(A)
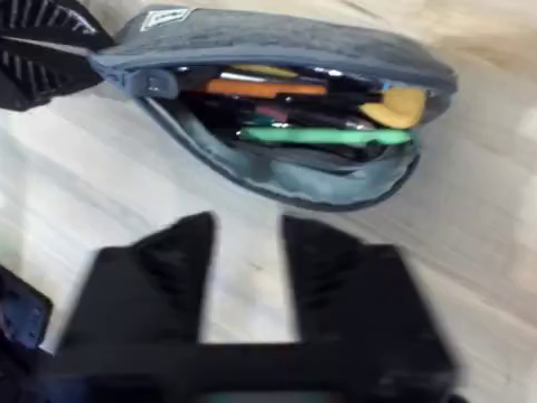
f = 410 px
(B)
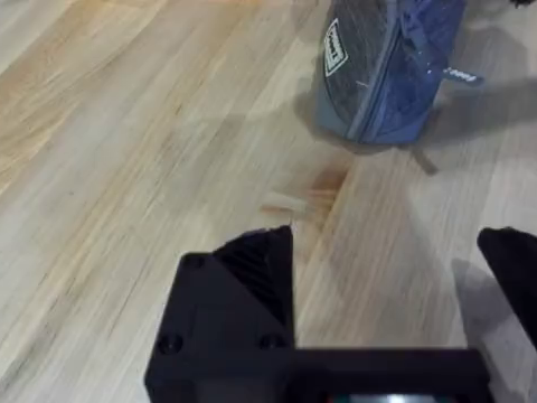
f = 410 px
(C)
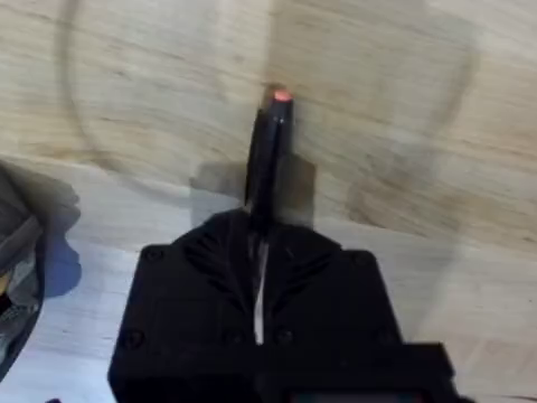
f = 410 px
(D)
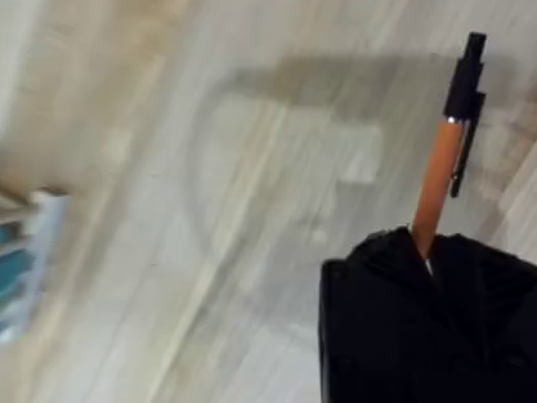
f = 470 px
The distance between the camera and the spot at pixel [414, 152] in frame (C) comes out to 19.0 cm.
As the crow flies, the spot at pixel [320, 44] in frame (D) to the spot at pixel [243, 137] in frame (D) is 7.5 cm.
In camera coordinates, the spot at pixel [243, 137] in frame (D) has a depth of 30.9 cm.
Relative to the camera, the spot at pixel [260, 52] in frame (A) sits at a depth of 20.3 cm.
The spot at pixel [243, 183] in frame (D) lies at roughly 31.5 cm from the camera.
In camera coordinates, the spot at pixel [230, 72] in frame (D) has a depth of 30.2 cm.
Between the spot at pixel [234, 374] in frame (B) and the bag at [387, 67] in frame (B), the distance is 19.4 cm.
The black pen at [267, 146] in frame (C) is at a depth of 18.7 cm.
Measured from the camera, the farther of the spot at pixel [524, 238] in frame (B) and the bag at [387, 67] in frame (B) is the bag at [387, 67] in frame (B).
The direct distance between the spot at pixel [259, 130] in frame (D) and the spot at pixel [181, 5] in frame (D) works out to 9.1 cm.
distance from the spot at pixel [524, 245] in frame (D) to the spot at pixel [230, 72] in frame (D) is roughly 21.4 cm
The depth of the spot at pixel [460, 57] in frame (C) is 16.9 cm.
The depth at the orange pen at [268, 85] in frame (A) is 25.8 cm.
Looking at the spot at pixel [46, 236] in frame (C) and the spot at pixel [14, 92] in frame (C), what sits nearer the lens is the spot at pixel [14, 92] in frame (C).
